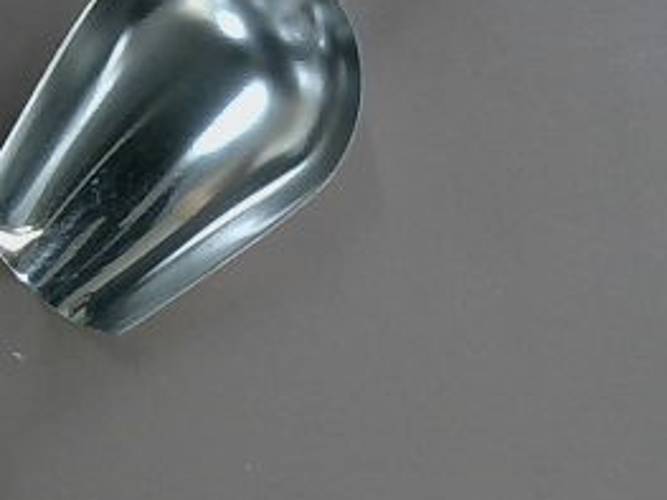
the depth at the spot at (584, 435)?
43.6 centimeters
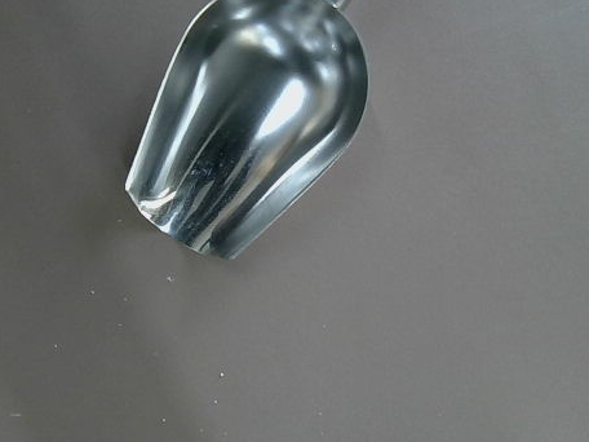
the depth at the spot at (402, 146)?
33.8 centimeters
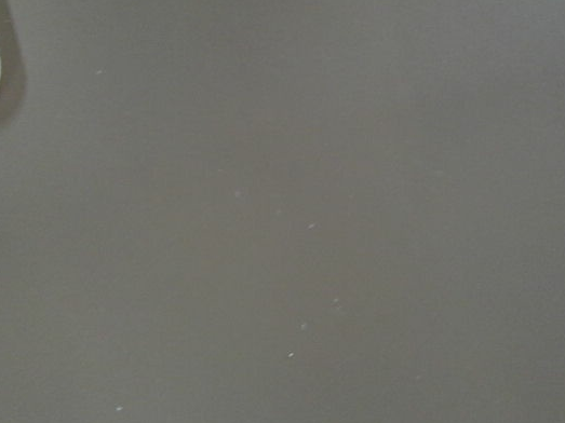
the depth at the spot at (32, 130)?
31.0 centimeters
